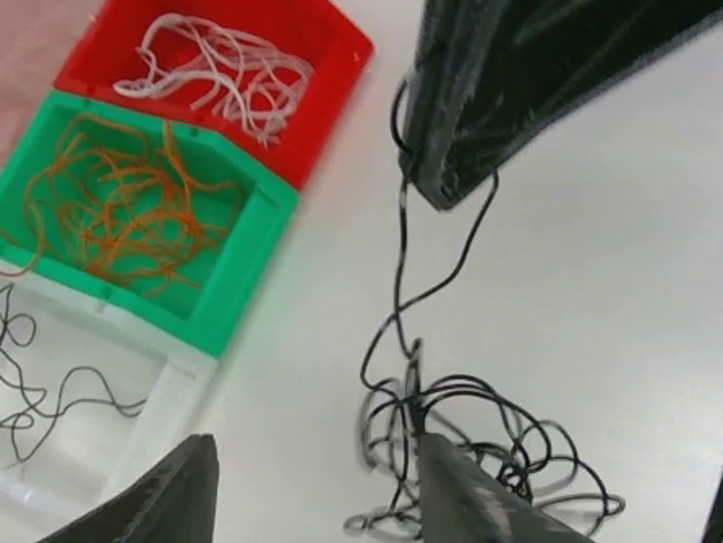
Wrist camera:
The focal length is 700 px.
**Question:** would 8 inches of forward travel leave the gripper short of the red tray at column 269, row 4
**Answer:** Yes

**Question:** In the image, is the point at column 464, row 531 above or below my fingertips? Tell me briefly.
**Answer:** In the image, the point at column 464, row 531 is below the fingertips.

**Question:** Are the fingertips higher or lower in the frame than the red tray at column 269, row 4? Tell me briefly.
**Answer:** In the frame, the fingertips appear lower than the red tray at column 269, row 4.

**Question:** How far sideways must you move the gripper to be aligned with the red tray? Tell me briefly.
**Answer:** Roughly 1.3 inches to the left for the red tray.

